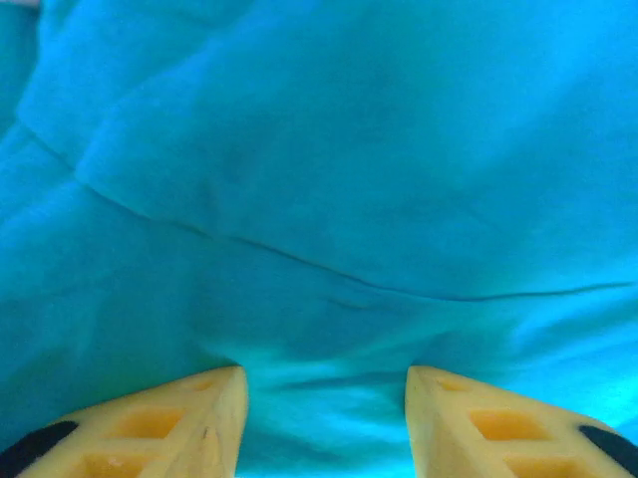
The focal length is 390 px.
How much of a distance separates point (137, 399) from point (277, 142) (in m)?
0.055

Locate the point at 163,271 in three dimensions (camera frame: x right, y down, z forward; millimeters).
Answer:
(-31, 6, 78)

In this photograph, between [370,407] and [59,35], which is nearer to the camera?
[59,35]

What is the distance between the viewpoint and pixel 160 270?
7.7 centimetres

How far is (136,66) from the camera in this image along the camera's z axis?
2.56 inches

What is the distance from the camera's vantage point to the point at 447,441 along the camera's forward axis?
2.60 inches

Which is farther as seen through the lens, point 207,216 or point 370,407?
point 370,407

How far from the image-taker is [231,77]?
2.68 inches

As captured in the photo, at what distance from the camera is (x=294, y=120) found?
72 millimetres

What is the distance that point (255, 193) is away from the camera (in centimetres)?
7.6

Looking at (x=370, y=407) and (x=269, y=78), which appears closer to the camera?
(x=269, y=78)

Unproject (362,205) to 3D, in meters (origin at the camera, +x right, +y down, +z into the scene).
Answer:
(0.009, -0.007, 0.077)

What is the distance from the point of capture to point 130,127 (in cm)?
6.8

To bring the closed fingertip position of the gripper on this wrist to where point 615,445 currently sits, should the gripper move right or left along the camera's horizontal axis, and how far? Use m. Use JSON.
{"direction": "right", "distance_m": 0.043}

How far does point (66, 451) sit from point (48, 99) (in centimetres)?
5.6

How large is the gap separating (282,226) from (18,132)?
4.8 centimetres

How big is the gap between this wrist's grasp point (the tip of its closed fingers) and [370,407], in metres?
0.022

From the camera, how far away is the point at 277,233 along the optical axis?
7.9 centimetres

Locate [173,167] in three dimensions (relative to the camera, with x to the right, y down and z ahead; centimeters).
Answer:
(-2.7, -1.3, 7.2)

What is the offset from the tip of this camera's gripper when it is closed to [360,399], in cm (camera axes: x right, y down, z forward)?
(1.0, 1.3, 0.9)

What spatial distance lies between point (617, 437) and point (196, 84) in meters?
0.089

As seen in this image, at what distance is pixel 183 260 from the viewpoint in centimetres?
7.7

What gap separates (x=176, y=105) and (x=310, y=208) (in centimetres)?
3.1
